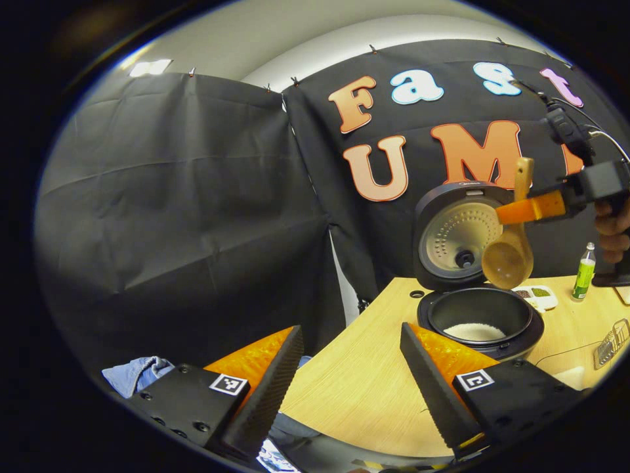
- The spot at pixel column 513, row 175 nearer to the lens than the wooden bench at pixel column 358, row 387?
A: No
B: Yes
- A: No
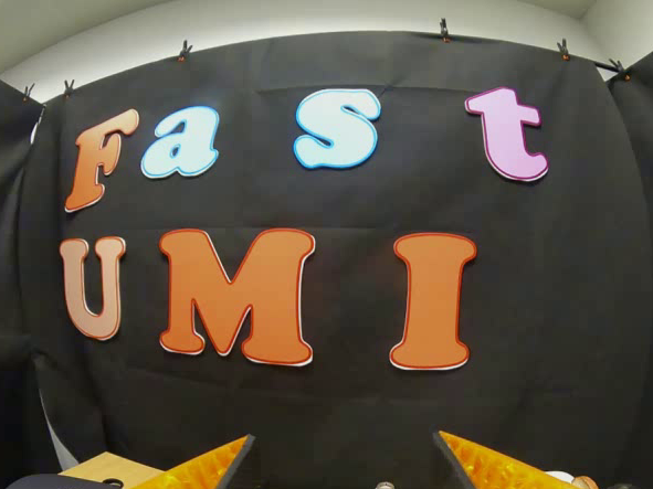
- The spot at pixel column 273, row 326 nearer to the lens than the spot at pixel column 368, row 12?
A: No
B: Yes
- B: Yes
